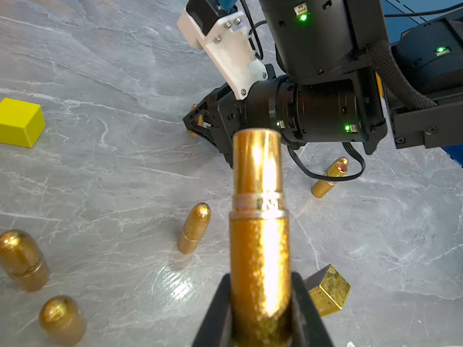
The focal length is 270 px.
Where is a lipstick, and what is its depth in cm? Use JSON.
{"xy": [259, 231], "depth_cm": 7.3}
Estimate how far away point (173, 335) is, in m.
0.21
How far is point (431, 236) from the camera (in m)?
0.39
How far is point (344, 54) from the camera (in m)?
0.17
